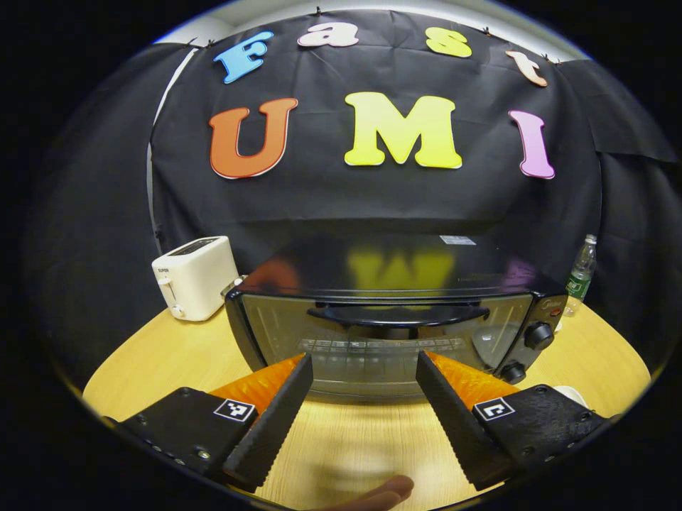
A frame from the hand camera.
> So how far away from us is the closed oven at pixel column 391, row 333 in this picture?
0.127 m
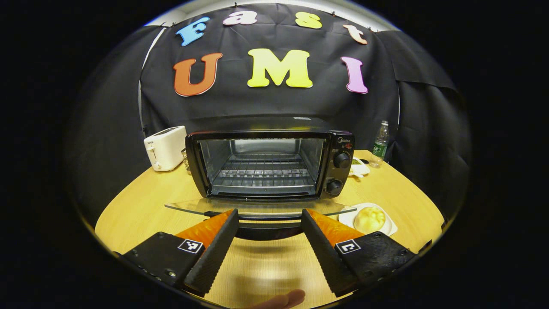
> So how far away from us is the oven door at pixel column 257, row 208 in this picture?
0.279 m
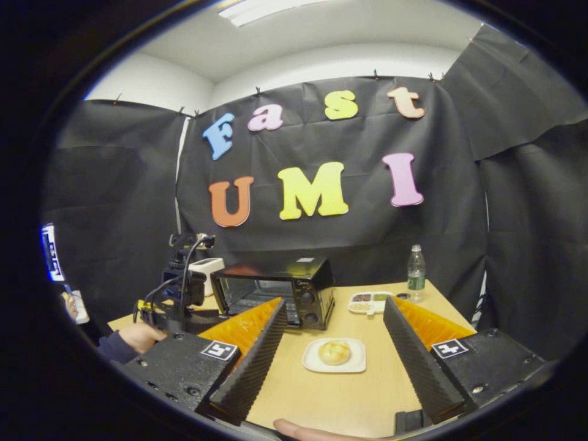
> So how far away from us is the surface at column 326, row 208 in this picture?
0.956 m
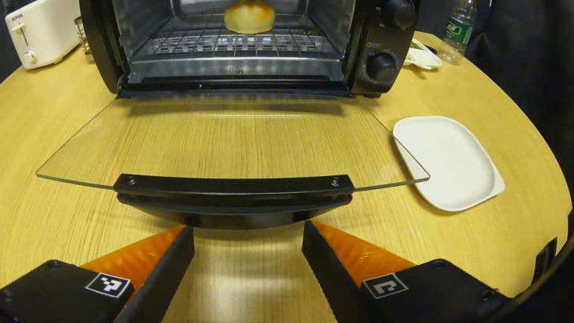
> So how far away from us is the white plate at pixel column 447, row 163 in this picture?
0.223 m
